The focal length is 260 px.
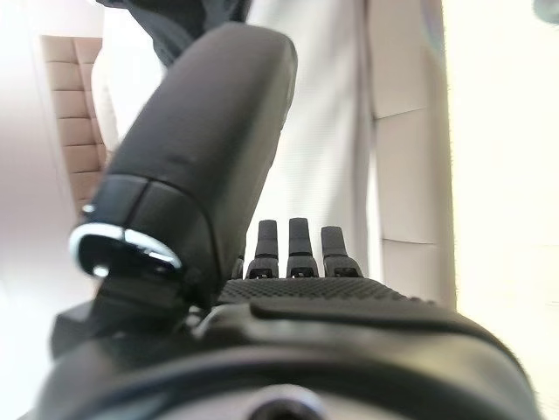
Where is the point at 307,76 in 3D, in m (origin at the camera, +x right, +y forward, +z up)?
(0.079, 0.434, 0.215)

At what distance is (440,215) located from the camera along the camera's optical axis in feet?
1.57

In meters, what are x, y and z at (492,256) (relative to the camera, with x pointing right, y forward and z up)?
(0.523, 0.595, -0.108)

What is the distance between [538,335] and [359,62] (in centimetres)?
66.4

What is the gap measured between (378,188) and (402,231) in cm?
9.0

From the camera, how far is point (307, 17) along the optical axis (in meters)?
0.42

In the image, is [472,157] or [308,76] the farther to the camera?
[472,157]

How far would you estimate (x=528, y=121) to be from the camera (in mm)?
507

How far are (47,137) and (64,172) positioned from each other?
269mm

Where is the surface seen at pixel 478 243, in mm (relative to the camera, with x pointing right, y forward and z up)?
(507, 614, -81)

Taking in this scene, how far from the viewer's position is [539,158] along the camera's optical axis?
0.50 metres

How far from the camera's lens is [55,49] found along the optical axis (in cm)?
200.4

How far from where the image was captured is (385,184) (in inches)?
19.59

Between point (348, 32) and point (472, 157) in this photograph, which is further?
point (472, 157)

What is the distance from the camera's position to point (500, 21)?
51.4 centimetres

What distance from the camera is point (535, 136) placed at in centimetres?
50.1

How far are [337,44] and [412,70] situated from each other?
0.432 ft

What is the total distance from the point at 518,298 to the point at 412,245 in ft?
1.01

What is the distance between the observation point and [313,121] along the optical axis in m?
0.45

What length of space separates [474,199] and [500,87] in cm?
23.5
